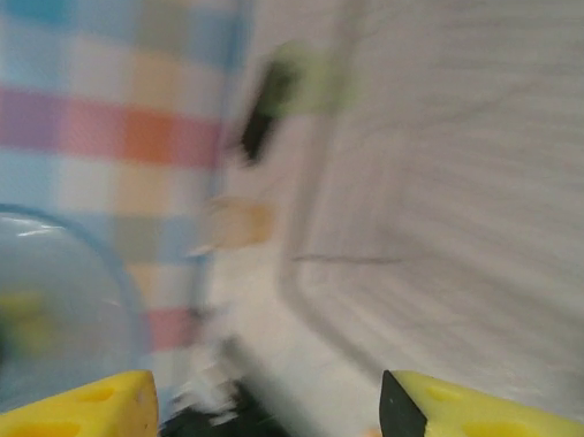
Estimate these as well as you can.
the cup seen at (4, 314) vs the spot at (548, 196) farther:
The cup seen at (4, 314)
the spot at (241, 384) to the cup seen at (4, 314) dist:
14.8 inches
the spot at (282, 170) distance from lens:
23.9 inches
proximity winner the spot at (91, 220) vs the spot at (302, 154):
The spot at (302, 154)
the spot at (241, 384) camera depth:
25.8 inches
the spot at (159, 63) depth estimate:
27.6 inches
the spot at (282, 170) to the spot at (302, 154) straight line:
1.8 inches
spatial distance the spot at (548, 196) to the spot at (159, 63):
22.9 inches
